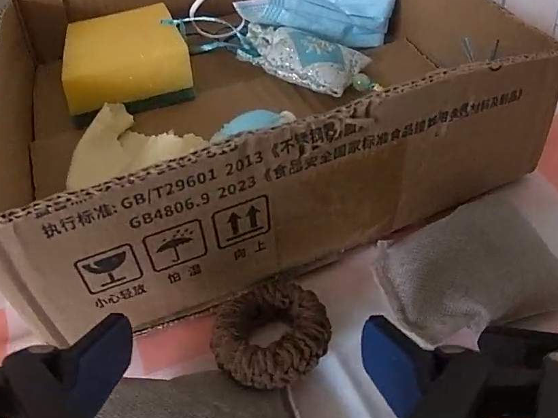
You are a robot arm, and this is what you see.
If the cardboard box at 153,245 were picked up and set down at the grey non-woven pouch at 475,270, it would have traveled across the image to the right.
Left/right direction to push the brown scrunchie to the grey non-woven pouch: right.
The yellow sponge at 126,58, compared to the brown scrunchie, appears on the left side in the image.
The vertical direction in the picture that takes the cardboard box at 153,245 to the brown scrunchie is down.
